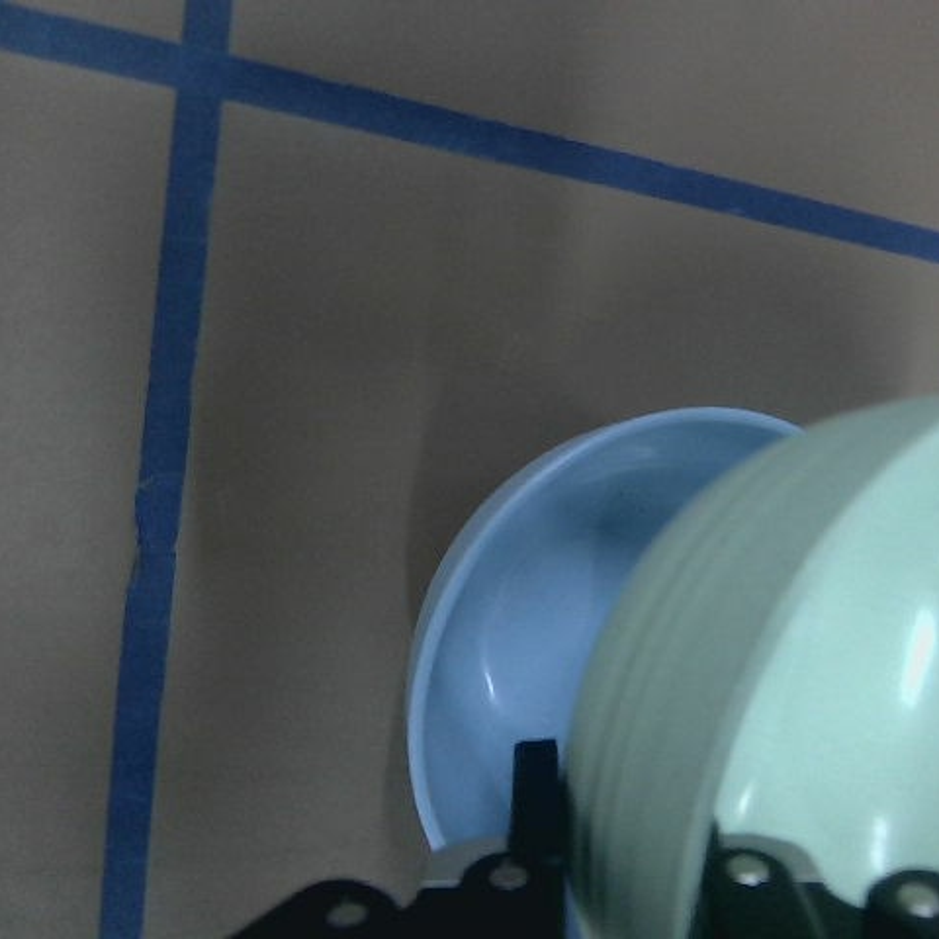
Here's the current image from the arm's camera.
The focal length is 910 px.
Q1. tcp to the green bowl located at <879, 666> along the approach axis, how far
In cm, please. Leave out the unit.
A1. 5.9

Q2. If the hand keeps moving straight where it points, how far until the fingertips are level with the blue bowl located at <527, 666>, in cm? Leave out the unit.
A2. 8.4

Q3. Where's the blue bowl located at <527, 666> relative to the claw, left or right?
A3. left

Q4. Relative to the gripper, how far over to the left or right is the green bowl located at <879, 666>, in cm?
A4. 7.1 to the right

